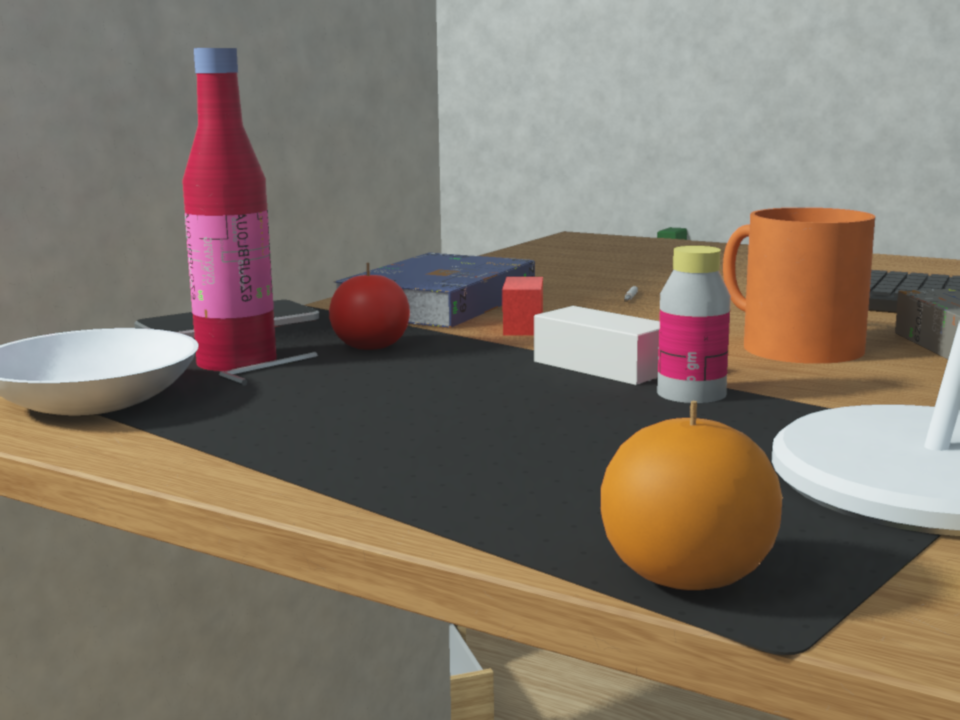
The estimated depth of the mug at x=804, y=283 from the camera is 828 millimeters.
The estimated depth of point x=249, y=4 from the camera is 1248 millimeters.
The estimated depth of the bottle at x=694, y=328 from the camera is 732 millimeters.
